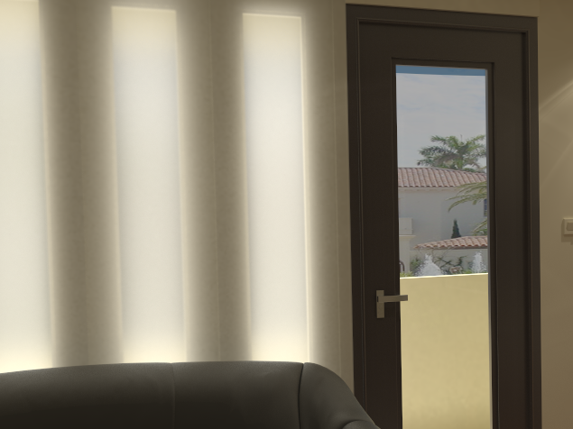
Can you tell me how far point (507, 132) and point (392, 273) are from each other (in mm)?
924

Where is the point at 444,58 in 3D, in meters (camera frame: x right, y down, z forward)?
(0.76, -0.75, 3.85)

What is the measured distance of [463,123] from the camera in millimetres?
3907

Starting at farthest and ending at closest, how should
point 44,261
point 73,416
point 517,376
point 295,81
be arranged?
point 517,376 → point 295,81 → point 44,261 → point 73,416

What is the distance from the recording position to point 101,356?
11.0 ft

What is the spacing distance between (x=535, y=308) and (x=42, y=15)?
263cm

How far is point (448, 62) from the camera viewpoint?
3.88 metres

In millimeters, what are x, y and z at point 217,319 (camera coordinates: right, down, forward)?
(-302, 459, 3496)

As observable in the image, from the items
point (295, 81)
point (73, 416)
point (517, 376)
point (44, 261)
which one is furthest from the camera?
point (517, 376)

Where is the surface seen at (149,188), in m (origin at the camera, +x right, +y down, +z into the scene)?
(-0.58, -0.11, 3.44)

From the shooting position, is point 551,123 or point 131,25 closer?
point 131,25

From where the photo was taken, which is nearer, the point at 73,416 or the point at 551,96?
the point at 73,416

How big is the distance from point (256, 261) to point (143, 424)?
0.90 m

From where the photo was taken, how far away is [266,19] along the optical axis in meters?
3.59

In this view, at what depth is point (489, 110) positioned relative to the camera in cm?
393

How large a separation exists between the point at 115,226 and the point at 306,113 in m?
0.98

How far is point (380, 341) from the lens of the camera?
3735 mm

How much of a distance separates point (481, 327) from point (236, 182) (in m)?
1.43

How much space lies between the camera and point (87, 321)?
3356mm

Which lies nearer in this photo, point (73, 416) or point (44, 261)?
point (73, 416)

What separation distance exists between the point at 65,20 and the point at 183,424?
1.70 m

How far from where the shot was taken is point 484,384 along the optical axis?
12.8ft

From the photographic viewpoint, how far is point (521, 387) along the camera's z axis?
3926 mm
